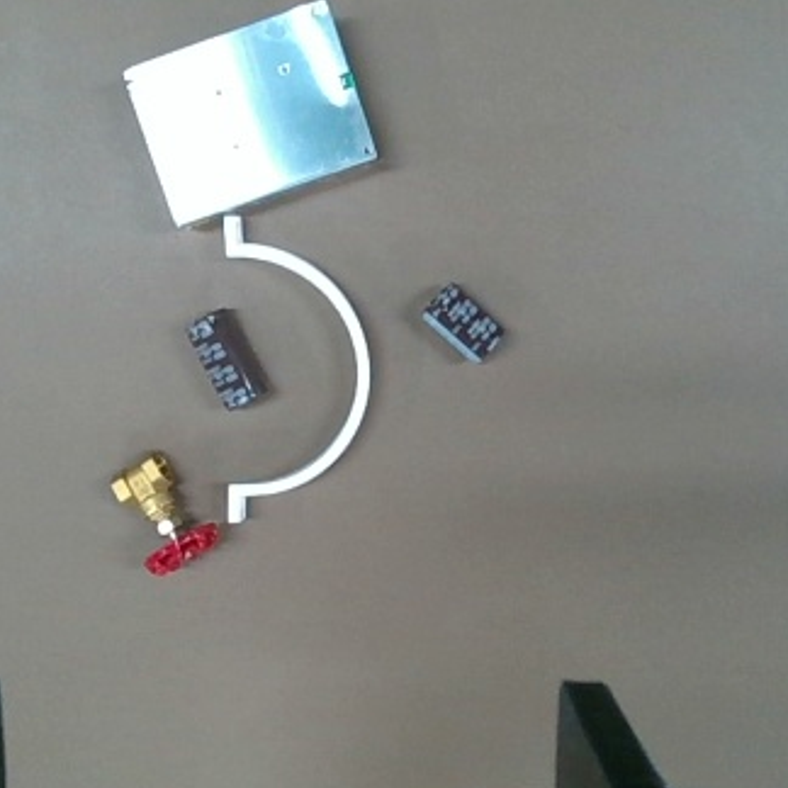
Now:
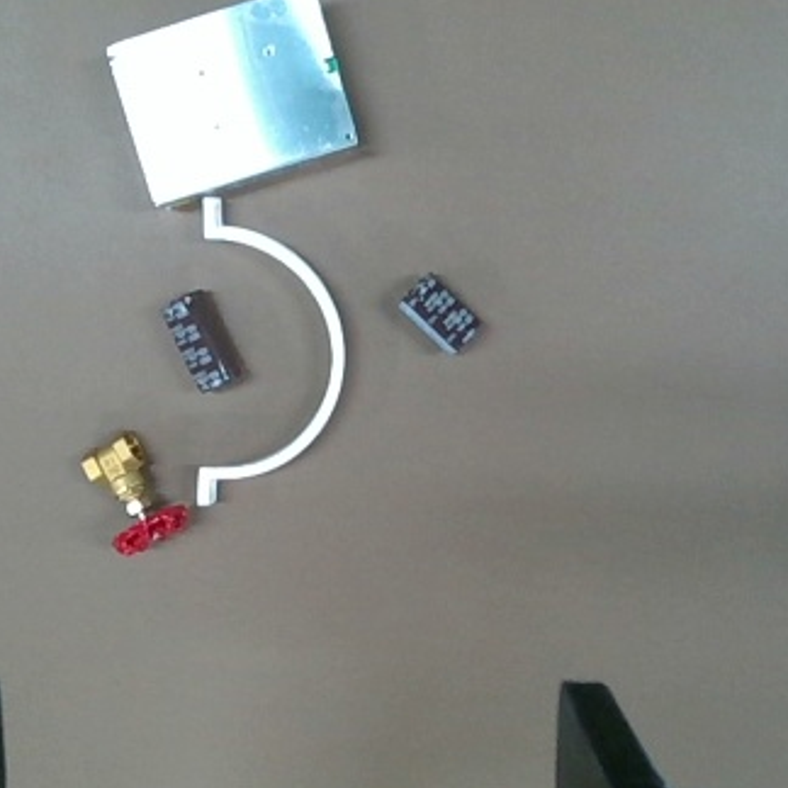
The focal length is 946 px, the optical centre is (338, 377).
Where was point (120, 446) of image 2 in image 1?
[149, 466]
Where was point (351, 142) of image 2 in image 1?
[369, 156]
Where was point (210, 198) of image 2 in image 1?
[230, 216]
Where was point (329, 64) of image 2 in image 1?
[345, 80]
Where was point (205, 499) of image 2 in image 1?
[235, 517]
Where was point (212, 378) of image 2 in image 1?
[239, 395]
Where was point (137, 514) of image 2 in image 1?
[168, 534]
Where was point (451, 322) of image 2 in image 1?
[475, 331]
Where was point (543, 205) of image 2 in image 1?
[562, 211]
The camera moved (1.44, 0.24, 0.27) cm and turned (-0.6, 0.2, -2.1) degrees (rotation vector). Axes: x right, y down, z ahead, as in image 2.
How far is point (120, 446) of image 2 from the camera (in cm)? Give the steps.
In image 1: (149, 466)
Lens distortion: small
Without the rotation = (149, 466) rotated by (0.6, -0.2, 2.1) degrees = (143, 449)
Shift in x = 143 - 120 = 23 px
Pixels from centre = 143 - 338 = -195 px
Depth = (focal length * move right - pixels from centre * move ahead) / shift = (946 * 1.44 - (-195) * 0.27) / 23 = (1362.24 - (-52.65)) / 23 = 1414.89 / 23 = 61.5 cm
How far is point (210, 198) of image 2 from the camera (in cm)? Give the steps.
In image 1: (230, 216)
Lens distortion: small
Without the rotation = (230, 216) rotated by (0.6, -0.2, 2.1) degrees = (233, 202)
Shift in x = 233 - 210 = 23 px
Pixels from centre = 233 - 338 = -105 px
Depth = (focal length * move right - pixels from centre * move ahead) / shift = (946 * 1.44 - (-105) * 0.27) / 23 = (1362.24 - (-28.35)) / 23 = 1390.59 / 23 = 60.5 cm
